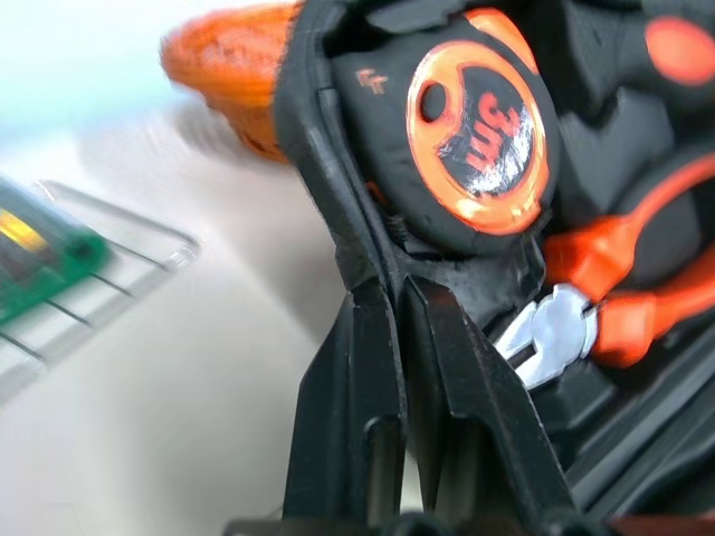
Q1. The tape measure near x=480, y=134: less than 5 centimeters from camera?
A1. No

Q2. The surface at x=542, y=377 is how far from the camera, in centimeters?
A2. ~11.8 centimeters

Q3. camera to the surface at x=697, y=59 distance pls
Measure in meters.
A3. ~0.132 meters

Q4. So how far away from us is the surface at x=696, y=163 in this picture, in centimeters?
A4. ~13.3 centimeters

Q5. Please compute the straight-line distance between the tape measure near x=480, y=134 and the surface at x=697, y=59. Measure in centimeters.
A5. ~8.6 centimeters

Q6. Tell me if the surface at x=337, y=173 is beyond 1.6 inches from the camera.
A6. Yes

